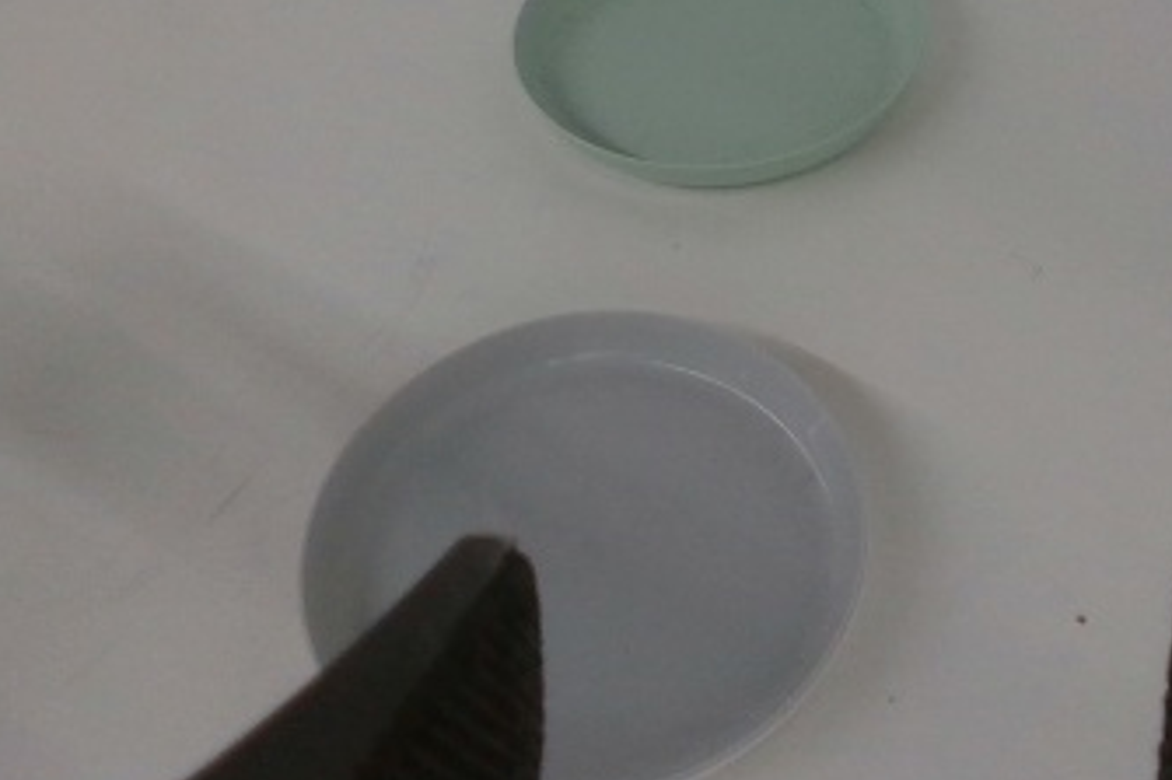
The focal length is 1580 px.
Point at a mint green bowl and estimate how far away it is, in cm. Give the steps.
Pixel: (722, 29)
Edges: (516, 45), (921, 45)
Span in the image = 921 - 516 = 405 px
Physical span: about 17.9 cm
Depth = focal length * physical span / span in the image = 1580 * 17.9 / 405 = 69.8 cm
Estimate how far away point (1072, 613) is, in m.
0.505
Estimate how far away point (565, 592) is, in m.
0.516
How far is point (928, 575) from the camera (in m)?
0.517
